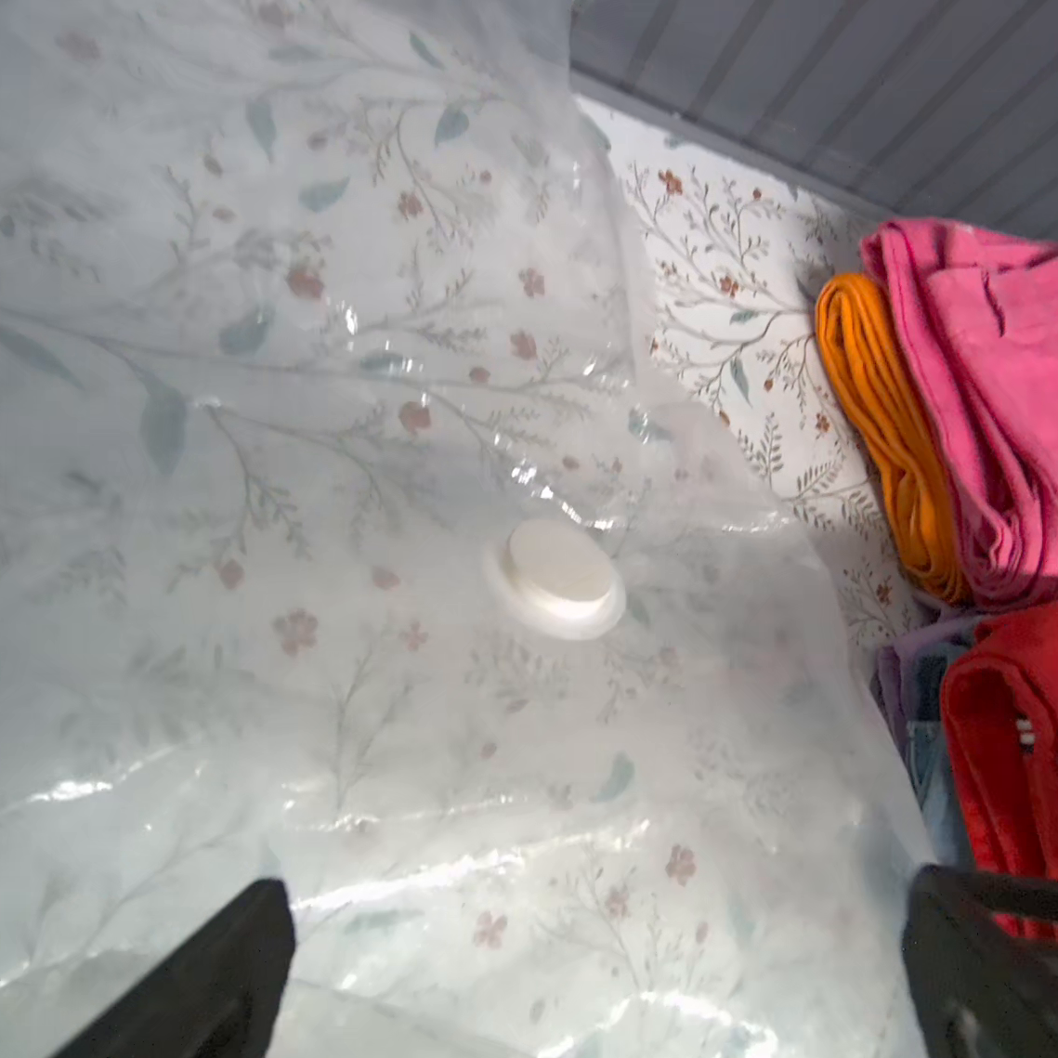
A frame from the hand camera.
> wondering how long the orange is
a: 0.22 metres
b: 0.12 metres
a
